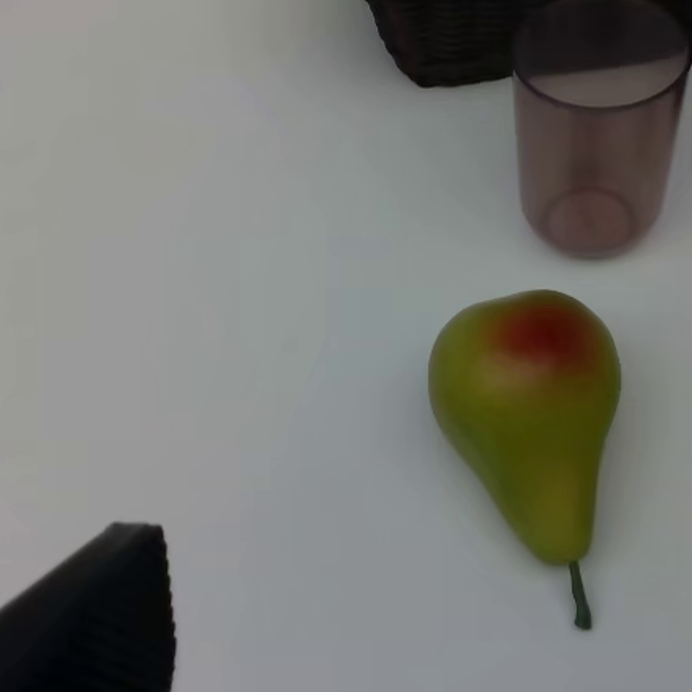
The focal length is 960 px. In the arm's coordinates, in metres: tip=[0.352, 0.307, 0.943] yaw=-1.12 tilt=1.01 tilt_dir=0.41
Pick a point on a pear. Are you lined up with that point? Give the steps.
Pear: at (530, 416)
Spot straight below the gripper: below the picture
Error right in the picture ≈ 0.037 m
Error up in the picture ≈ 0.115 m
Picture right, in the arm's axes = (cos(yaw), sin(yaw)) = (cos(-1.12), sin(-1.12)) = (0.436, -0.900)
Picture up, in the arm's axes = (-sin(yaw), cos(yaw)) = (0.900, 0.436)
Move = error right × picture right + error up × picture up = 0.037 × (0.436, -0.900) + 0.115 × (0.900, 0.436) = (0.120, 0.017) m
New position = tip + move = (0.352, 0.307) + (0.120, 0.017) = (0.472, 0.324) m
Distance to move = √(0.120² + 0.017²) = 0.121 m
Lined up (within 0.02 m)? 0.121 ≥ 0.02, so no
